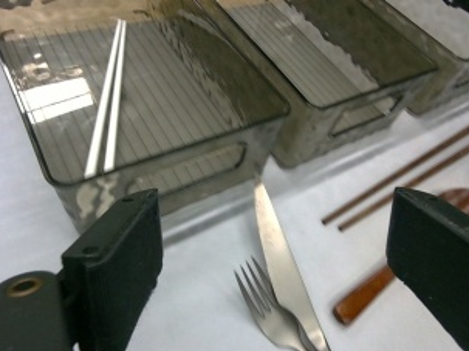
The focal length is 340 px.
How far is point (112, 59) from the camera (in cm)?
32.5
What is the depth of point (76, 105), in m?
0.290
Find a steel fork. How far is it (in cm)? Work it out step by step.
Position in the image: (274, 320)
Endpoints: (259, 327), (285, 310)
Apparent span = sqrt((285 - 259)**2 + (327 - 310)**2) = 31 px
Physical span ~ 2.1 cm
Distance from the camera = focal length * physical span / apparent span = 340 * 2.1 / 31 = 23.0 cm
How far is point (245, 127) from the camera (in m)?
0.211
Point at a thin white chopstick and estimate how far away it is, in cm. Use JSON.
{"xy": [98, 135], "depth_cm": 26.9}
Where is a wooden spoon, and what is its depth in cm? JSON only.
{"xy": [462, 197], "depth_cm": 29.4}
